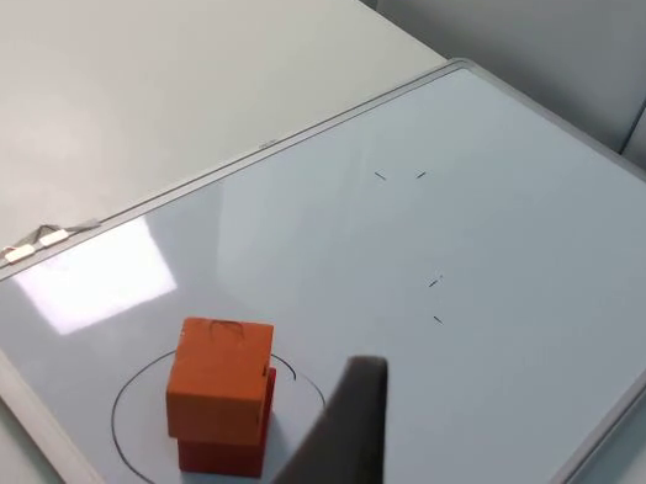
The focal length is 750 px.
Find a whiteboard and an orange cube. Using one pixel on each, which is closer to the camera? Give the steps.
Whiteboard: pixel (439, 230), depth ~ 66.9 cm
Orange cube: pixel (217, 384), depth ~ 40.2 cm
Compare the depths: 40.2 < 66.9
Closer: orange cube
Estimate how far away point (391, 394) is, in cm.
53.7
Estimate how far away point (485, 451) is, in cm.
51.9
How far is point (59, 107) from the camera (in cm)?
70.5
